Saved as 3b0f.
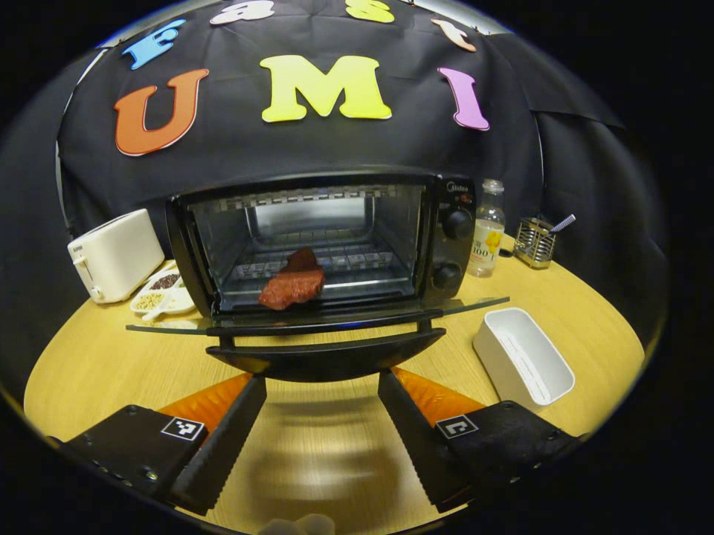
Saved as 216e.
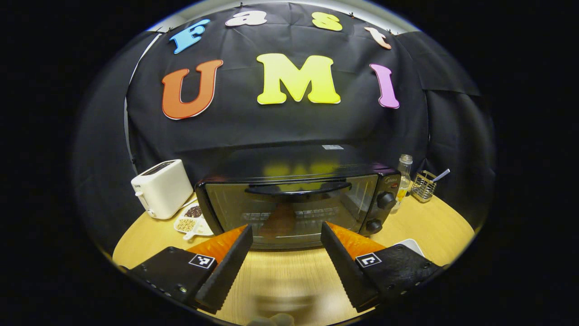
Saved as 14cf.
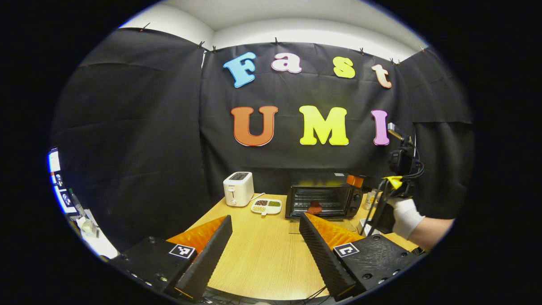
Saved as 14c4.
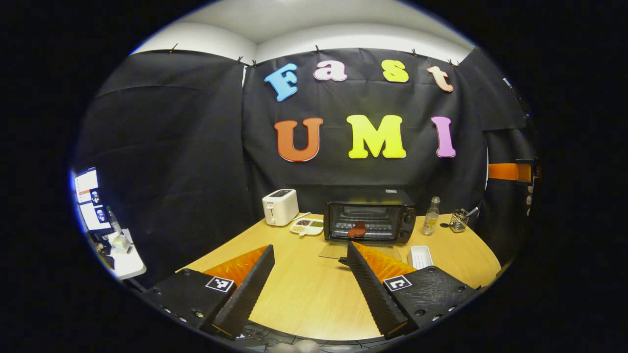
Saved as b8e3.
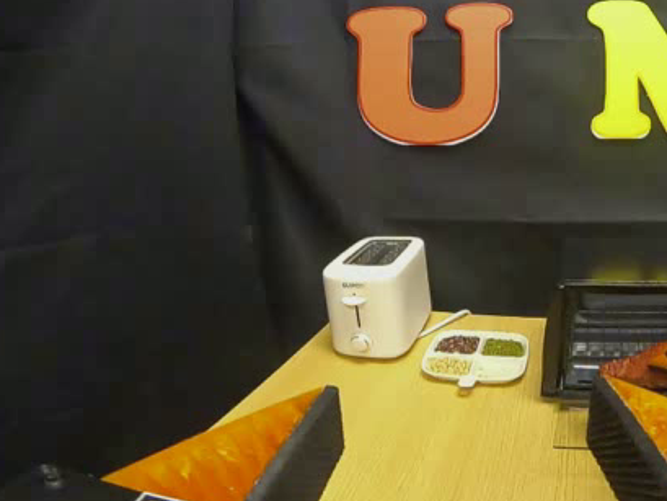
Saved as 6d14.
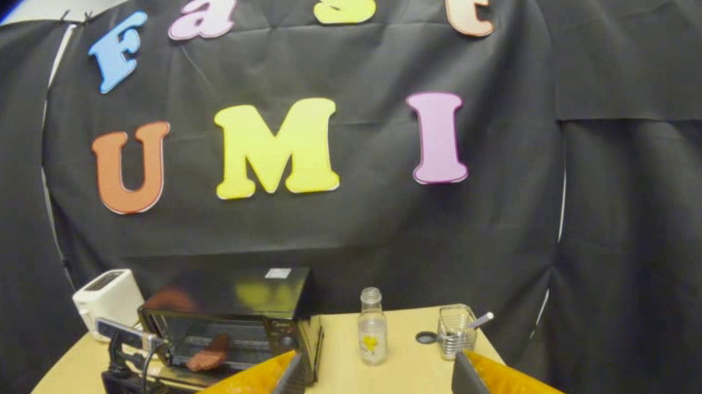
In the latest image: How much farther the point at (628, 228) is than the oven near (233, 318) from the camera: 12.3 cm.
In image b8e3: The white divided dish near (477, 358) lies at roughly 72.0 cm from the camera.
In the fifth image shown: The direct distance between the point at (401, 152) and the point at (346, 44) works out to 26.6 cm.
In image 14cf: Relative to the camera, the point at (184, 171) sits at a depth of 77.9 cm.
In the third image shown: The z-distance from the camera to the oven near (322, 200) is 66.1 cm.
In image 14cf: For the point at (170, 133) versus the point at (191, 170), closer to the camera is the point at (170, 133).
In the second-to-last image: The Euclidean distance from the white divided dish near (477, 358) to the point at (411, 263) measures 18.8 cm.
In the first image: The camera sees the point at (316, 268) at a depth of 27.9 cm.
